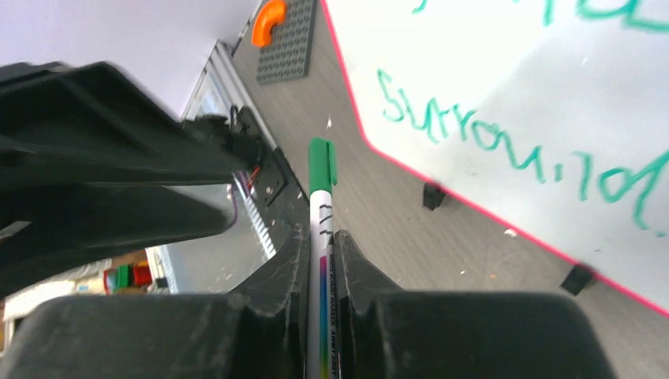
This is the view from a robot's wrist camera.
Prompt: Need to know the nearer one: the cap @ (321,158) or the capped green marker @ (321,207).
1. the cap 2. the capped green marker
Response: 2

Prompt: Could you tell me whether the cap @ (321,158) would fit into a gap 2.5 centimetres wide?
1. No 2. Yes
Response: 2

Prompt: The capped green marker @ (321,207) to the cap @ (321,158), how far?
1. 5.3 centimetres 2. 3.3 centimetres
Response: 2

